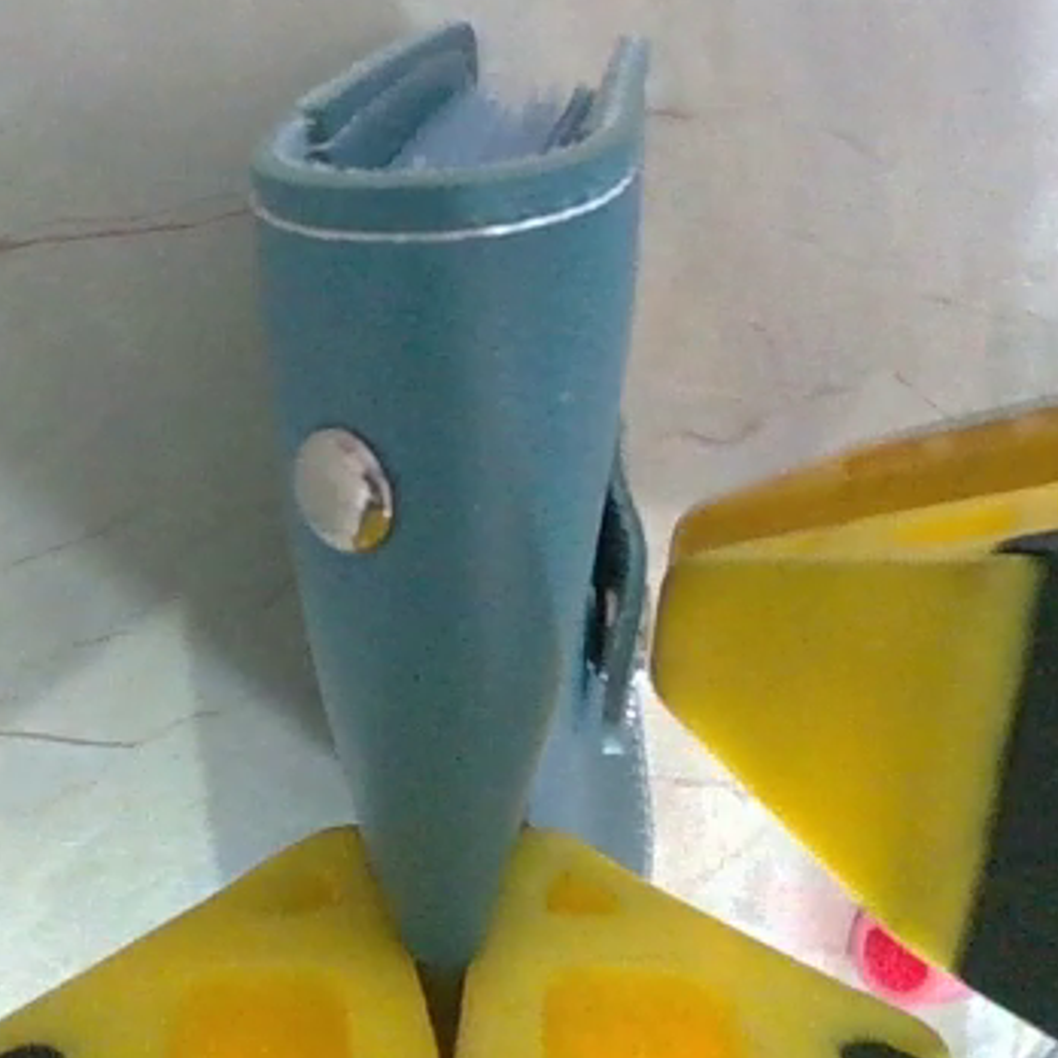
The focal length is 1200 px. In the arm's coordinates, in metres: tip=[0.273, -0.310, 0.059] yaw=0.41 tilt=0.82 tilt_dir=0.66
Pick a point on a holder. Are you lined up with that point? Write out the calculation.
Holder: pixel (451, 487)
Spot straight below the gripper: (147, 738)
Gap right in the picture ≈ -0.013 m (measured parallel to the ground, though from here the point appears right of the landing spot)
Gap up in the picture ≈ 0.041 m
Picture right, in the arm's axes = (cos(yaw), sin(yaw)) = (cos(0.41), sin(0.41)) = (0.917, 0.399)
Picture up, in the arm's axes = (-sin(yaw), cos(yaw)) = (-0.399, 0.917)
Move = gap right × picture right + gap up × picture up = -0.013 × (0.917, 0.399) + 0.041 × (-0.399, 0.917) = (-0.028, 0.032) m
New position = tip + move = (0.273, -0.310) + (-0.028, 0.032) = (0.245, -0.278) m
Distance to move = √((-0.028)² + 0.032²) = 0.043 m
Lined up (within 0.02 m)? 0.043 ≥ 0.02, so no
